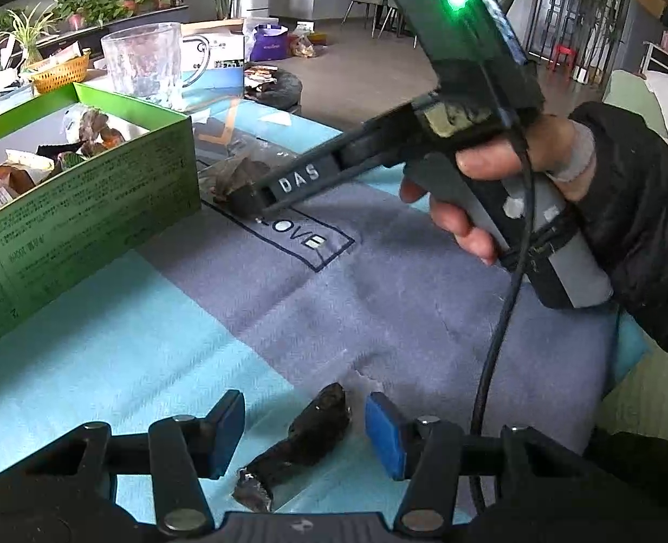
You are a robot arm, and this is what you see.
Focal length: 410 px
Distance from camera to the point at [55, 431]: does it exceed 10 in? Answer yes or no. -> no
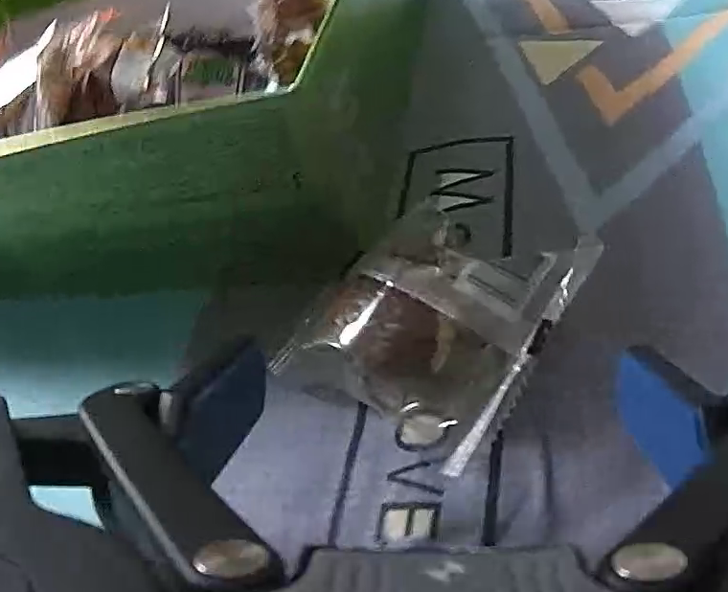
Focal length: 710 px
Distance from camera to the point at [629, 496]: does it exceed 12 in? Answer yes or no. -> no
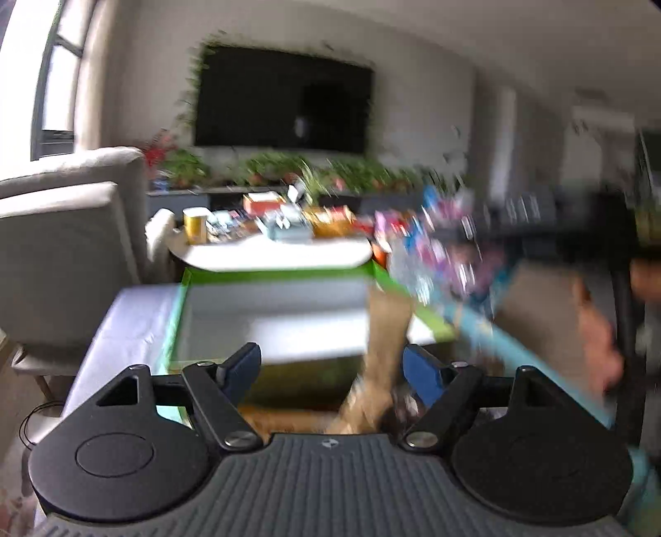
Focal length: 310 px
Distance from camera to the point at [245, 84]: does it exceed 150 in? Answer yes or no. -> no
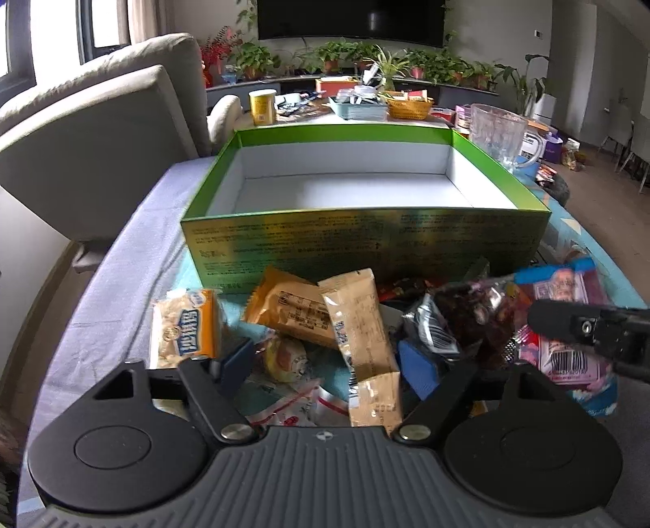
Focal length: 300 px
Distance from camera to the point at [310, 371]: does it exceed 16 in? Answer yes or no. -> no
